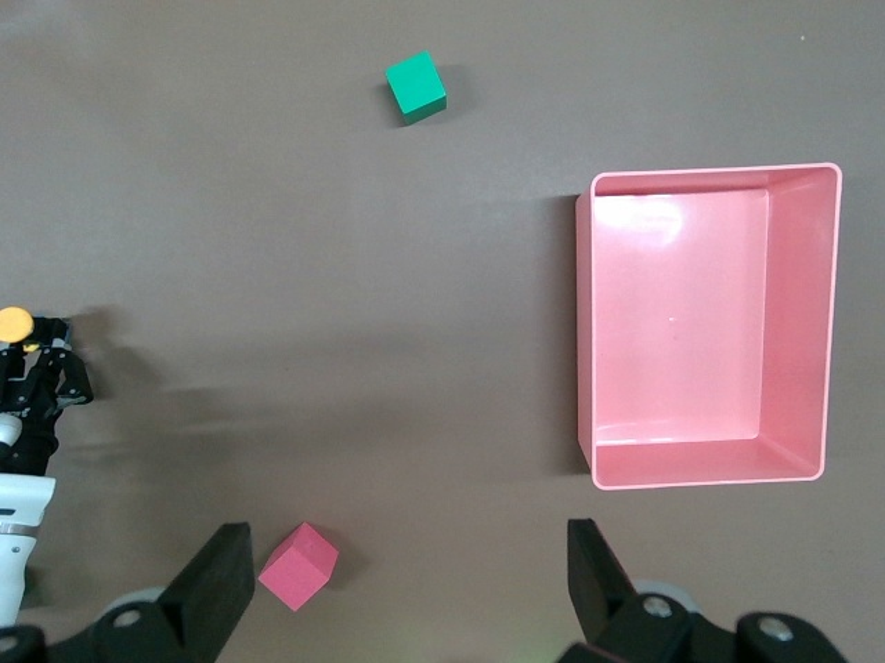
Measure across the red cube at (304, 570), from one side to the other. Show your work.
Physical size ≈ 6.8 cm
Edges: (278, 547), (321, 586)
Size in the image = √((321 - 278)² + (586 - 547)²) = 58 px
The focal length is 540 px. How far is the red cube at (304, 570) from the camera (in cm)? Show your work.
Distance from the camera = focal length · physical size / size in the image = 540 · 6.8 / 58 = 63.3 cm
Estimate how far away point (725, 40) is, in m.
0.581
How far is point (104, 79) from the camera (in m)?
0.591
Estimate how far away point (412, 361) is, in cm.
64.0
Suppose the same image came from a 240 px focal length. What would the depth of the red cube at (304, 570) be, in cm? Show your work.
Distance from the camera = focal length · physical size / size in the image = 240 · 6.8 / 58 = 28.1 cm
